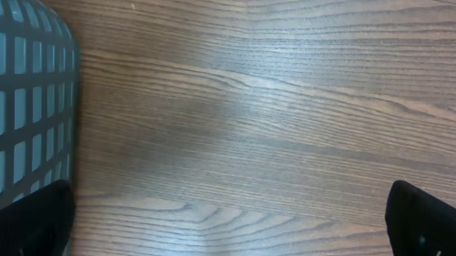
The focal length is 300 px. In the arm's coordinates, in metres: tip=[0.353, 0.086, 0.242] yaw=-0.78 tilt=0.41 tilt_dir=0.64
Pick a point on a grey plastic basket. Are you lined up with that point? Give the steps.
Grey plastic basket: pixel (7, 49)
Going straight down, the gripper lands at: (211, 110)
Gap right in the image ≈ -0.127 m
Gap up in the image ≈ 0.054 m
Image right, in the arm's axes = (cos(yaw), sin(yaw)) = (cos(-0.78), sin(-0.78)) = (0.711, -0.703)
Image up, in the arm's axes = (-sin(yaw), cos(yaw)) = (0.703, 0.711)
Move = gap right · image right + gap up · image up = -0.127 · (0.711, -0.703) + 0.054 · (0.703, 0.711) = (-0.052, 0.128) m
New position = tip + move = (0.353, 0.086) + (-0.052, 0.128) = (0.301, 0.214) m
Length of the move = √((-0.052)² + 0.128²) = 0.138 m
Lined up (within 0.02 m)? 0.138 ≥ 0.02, so no
